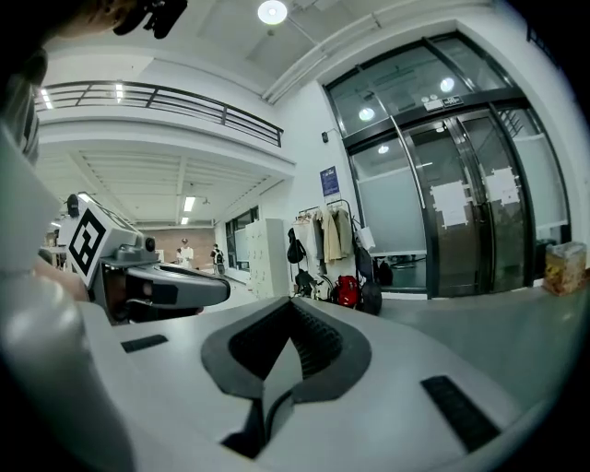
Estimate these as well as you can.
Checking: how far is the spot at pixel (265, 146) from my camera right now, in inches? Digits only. 85.6
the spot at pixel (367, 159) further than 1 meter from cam Yes
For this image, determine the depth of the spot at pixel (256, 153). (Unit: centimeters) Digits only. 211.7
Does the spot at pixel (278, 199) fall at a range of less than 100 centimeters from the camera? No
